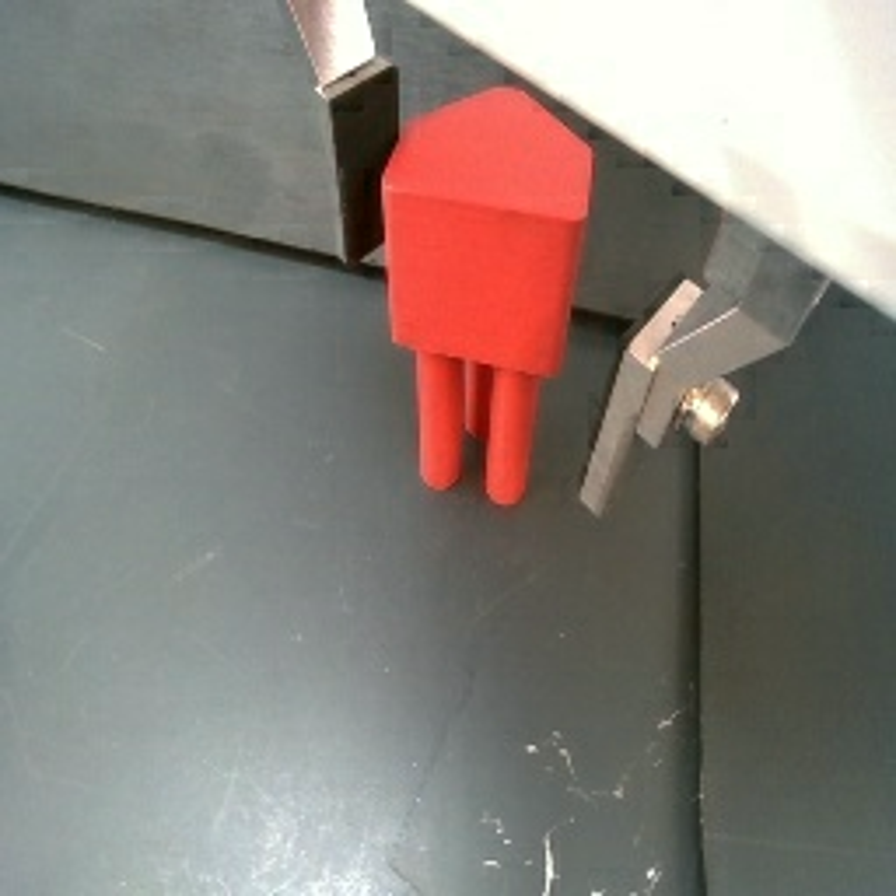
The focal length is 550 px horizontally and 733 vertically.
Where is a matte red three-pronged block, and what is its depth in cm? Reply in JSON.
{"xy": [488, 194], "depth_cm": 13.6}
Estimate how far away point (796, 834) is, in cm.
13.4
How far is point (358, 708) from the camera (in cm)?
17.6
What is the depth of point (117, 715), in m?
0.175
